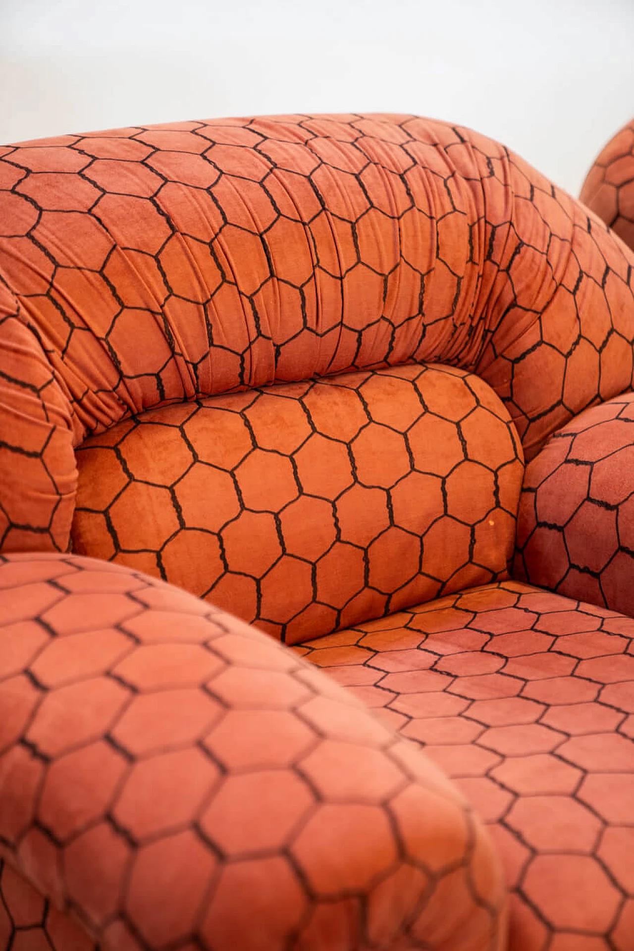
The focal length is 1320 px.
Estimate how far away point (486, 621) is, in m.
1.56
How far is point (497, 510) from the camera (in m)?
1.66
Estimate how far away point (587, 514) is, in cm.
159.3
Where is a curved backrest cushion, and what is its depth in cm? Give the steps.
Position in the image: (312, 494)
Endpoints: (76, 512), (521, 482)
Apparent span = sqrt((521 - 76)^2 + (512 - 482)^2) = 446 px
Physical span: about 52.0 cm
Distance from the camera = focal length * physical span / apparent span = 1320 * 52.0 / 446 = 153.9 cm
